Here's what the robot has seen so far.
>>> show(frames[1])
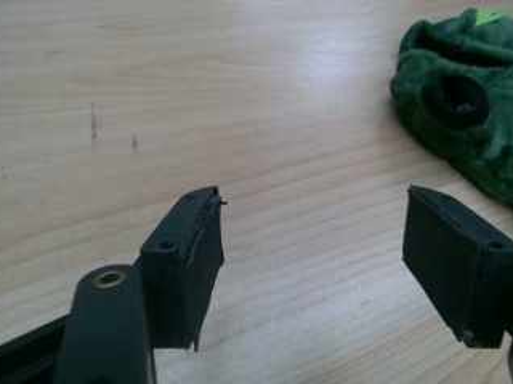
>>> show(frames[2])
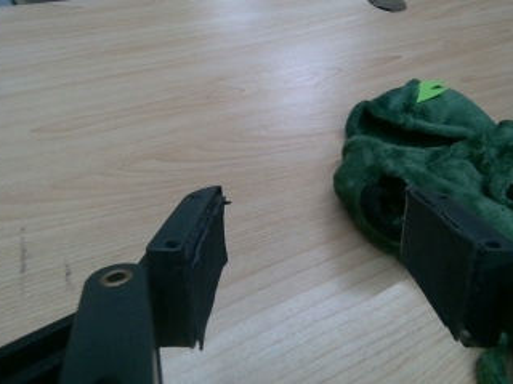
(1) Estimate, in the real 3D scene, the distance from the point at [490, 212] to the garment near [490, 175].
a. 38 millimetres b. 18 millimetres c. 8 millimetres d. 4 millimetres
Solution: a
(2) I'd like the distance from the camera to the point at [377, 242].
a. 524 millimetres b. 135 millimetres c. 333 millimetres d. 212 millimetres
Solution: d
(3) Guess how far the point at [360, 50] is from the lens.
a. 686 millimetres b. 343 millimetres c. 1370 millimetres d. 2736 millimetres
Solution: b
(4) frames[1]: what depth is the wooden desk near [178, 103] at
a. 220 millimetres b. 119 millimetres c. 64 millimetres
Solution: a
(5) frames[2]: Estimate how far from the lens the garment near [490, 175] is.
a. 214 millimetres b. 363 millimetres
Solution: a
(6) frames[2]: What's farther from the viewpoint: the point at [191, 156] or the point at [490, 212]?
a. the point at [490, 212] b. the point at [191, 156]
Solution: b
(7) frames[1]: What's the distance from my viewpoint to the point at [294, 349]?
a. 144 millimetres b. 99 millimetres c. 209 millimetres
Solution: a
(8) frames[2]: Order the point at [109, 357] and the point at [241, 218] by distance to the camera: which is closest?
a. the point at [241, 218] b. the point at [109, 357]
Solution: b
